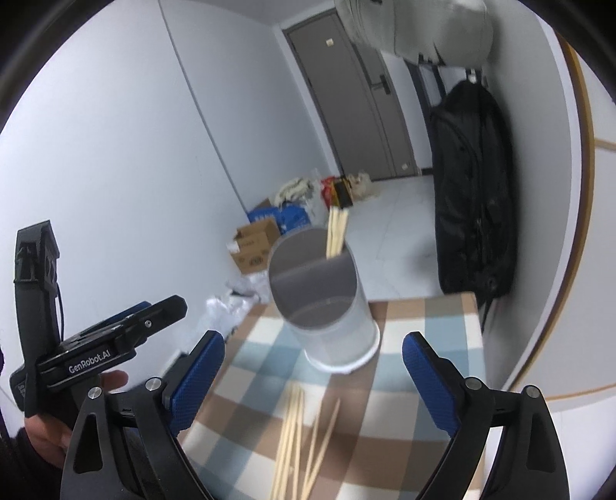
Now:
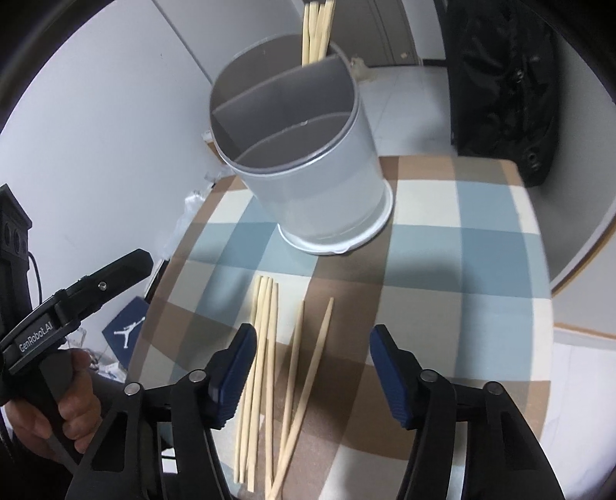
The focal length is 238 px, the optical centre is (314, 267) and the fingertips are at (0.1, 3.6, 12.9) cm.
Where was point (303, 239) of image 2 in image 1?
[322, 363]
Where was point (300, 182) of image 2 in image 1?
[325, 337]
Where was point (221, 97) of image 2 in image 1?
[275, 269]
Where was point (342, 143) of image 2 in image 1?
[349, 314]
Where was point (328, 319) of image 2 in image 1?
[337, 411]
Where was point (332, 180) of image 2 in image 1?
[342, 335]
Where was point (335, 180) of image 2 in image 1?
[344, 335]
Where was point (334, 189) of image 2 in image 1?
[343, 339]
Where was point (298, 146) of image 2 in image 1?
[325, 317]
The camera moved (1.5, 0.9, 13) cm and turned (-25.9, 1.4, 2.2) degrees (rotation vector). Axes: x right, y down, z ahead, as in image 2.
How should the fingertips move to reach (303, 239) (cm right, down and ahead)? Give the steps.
In image 1: (322, 363)
Lens distortion: too large to triangulate
Estimated depth ≈ 20.1 cm
Right of the camera = (x - centre x) × depth / focal length = (303 - 314) × 20.1 / 238 = -0.9 cm
Down from the camera = (y - centre y) × depth / focal length = (239 - 267) × 20.1 / 238 = -2.4 cm
From the fingertips = (right, down, depth) - fingertips = (-0.9, -2.4, 20.1) - (0.1, 3.6, 12.9) = (-1.0, -6.0, 7.2) cm
Between the fingers? no
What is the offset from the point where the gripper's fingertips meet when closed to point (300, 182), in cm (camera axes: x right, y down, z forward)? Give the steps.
In image 1: (325, 337)
Lens distortion: too large to triangulate
Estimated depth ≈ 13.7 cm
Right of the camera ≈ -0.9 cm
Down from the camera ≈ -5.2 cm
From the fingertips = (right, down, depth) - fingertips = (-0.9, -5.2, 13.7) - (0.1, 3.6, 12.9) = (-1.0, -8.8, 0.8) cm
Between the fingers? no
